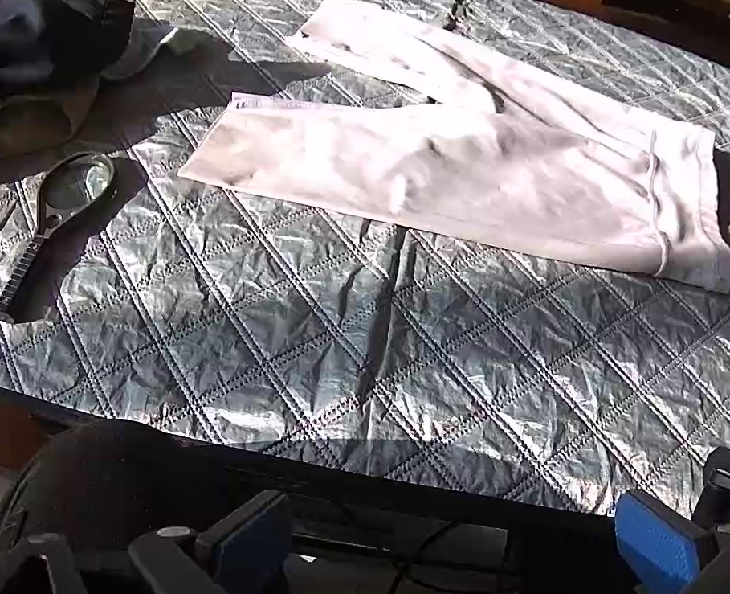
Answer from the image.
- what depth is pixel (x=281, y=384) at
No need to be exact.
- Approximately 36 cm.
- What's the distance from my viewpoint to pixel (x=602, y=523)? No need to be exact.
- Approximately 33 cm.
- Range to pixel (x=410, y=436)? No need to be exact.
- Approximately 35 cm.
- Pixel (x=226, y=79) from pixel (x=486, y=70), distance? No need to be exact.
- Approximately 27 cm.
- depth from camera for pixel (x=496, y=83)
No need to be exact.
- Approximately 59 cm.
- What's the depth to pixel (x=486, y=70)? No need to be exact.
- Approximately 60 cm.
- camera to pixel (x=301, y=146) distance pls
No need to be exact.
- Approximately 49 cm.
